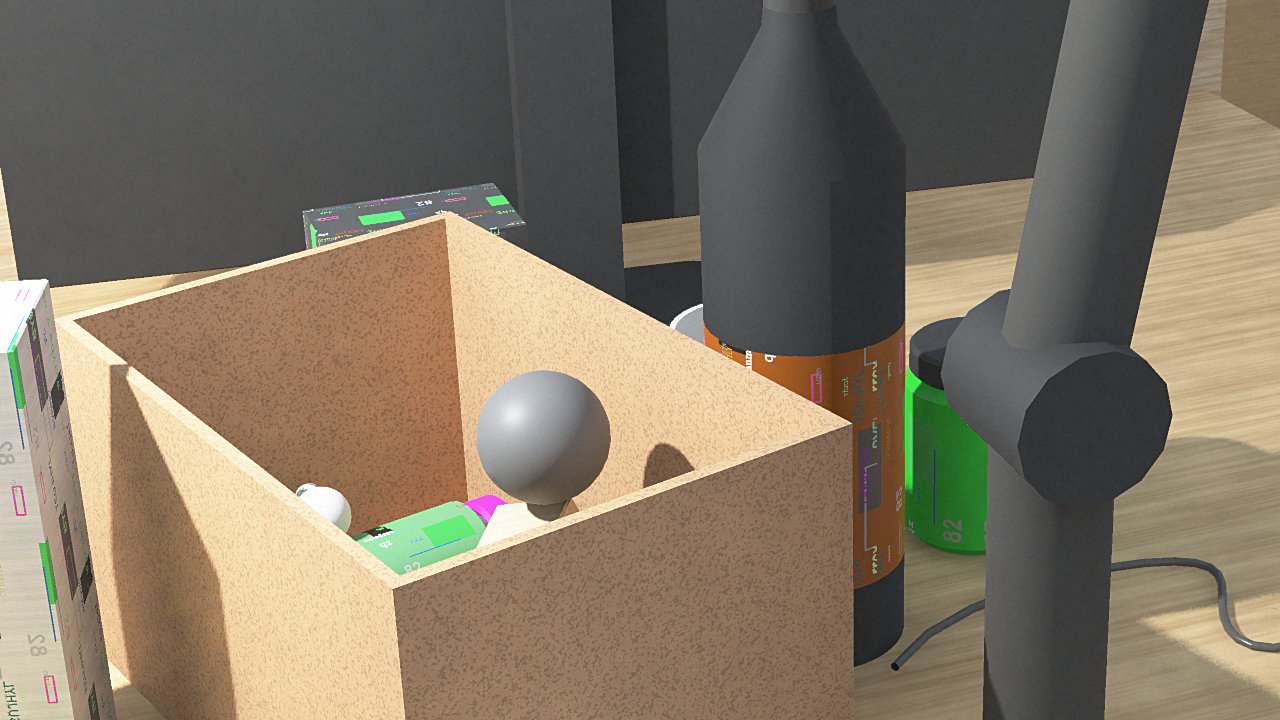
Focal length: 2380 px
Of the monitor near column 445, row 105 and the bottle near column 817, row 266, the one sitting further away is the monitor.
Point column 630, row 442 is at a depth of 1034 mm.
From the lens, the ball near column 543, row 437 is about 952 mm away.
